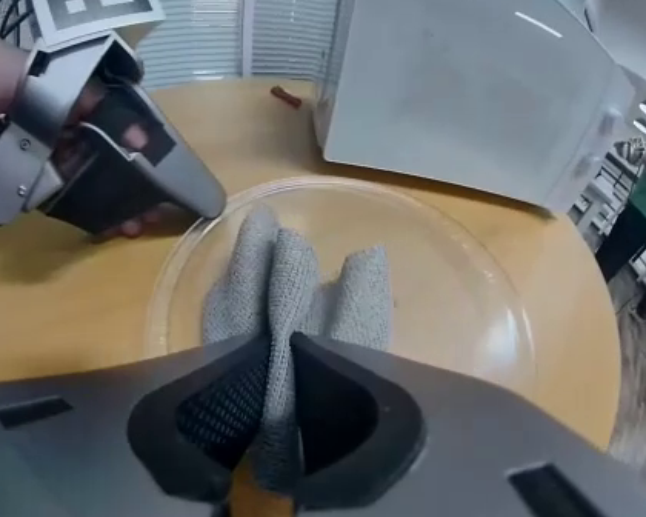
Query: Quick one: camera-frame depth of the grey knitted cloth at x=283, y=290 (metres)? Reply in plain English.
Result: The estimated depth of the grey knitted cloth at x=283, y=290 from the camera is 0.108 metres.
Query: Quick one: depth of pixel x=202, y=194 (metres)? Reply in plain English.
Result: The estimated depth of pixel x=202, y=194 from the camera is 0.135 metres.
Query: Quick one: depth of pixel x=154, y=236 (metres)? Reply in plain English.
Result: The estimated depth of pixel x=154, y=236 from the camera is 0.147 metres.
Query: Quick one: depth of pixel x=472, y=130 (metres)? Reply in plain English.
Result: The estimated depth of pixel x=472, y=130 from the camera is 0.212 metres.
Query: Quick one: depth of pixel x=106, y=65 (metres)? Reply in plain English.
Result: The estimated depth of pixel x=106, y=65 from the camera is 0.058 metres.
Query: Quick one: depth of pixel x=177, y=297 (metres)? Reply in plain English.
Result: The estimated depth of pixel x=177, y=297 from the camera is 0.124 metres.
